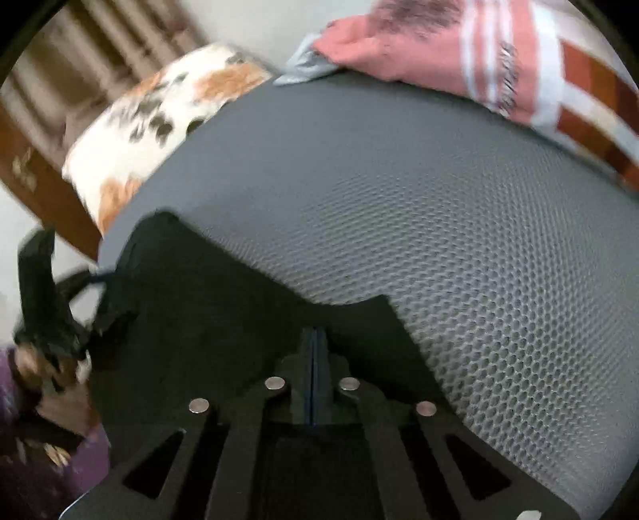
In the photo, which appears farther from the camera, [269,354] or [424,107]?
[424,107]

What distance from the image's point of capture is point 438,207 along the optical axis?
0.137m

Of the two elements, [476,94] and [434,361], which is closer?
[434,361]

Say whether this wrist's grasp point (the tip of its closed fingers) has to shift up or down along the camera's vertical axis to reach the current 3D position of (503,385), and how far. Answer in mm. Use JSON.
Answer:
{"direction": "down", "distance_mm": 19}

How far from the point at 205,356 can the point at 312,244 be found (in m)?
0.096

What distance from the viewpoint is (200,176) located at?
0.270 metres

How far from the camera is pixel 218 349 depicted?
12.4 cm

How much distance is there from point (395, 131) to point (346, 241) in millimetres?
121

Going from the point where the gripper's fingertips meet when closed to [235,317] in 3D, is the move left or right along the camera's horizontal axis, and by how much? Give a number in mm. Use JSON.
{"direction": "left", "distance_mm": 50}

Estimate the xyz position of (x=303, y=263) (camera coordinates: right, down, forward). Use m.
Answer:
(-0.009, -0.004, 0.153)

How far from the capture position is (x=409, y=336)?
111 mm

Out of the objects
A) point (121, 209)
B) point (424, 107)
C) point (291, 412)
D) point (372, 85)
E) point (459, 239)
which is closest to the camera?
point (291, 412)

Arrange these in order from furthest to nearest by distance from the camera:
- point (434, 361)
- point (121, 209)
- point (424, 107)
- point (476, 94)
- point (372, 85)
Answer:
point (121, 209) > point (372, 85) > point (424, 107) > point (476, 94) > point (434, 361)

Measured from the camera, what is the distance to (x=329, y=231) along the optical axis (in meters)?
0.157

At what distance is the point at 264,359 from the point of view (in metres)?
0.117

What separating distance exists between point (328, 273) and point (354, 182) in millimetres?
74

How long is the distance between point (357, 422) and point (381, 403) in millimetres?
10

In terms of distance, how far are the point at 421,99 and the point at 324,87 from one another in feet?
0.505

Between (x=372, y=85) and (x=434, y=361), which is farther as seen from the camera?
(x=372, y=85)

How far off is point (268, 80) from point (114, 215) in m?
0.426

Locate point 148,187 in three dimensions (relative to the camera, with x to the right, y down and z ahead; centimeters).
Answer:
(-30.6, -14.8, 34.4)

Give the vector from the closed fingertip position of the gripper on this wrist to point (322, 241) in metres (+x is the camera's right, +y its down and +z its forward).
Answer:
(0.002, -0.054, 0.026)

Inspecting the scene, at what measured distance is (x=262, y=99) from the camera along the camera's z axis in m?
0.335

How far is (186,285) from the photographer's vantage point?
160 millimetres

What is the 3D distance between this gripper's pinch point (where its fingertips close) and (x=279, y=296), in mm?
36

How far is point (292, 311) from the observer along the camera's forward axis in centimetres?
13.6

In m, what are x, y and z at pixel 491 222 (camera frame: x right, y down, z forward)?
(0.106, -0.029, 0.119)
